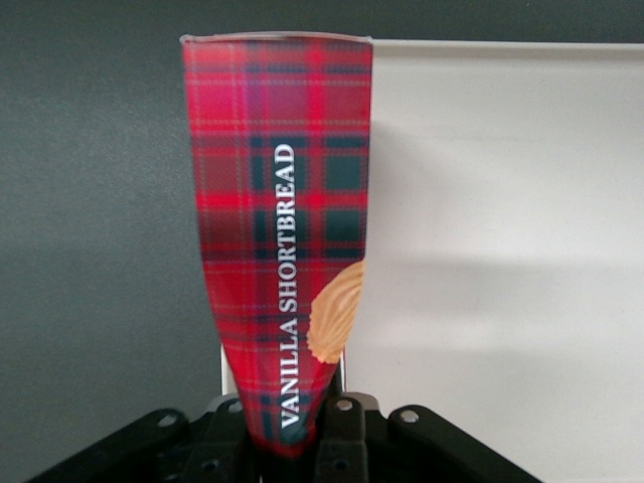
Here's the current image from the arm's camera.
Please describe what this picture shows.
A red tartan package labelled as vanilla shortbread is positioned between black gripper fingers, with a pale, flat-looking tray or box and a dark grey surface behind it.
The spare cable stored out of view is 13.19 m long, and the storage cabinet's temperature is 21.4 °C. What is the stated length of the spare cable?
13.19 m
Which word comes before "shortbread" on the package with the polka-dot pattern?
"Vanilla", but the pattern is tartan, not polka-dot.
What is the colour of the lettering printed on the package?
The lettering is white.
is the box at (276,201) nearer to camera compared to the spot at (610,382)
yep
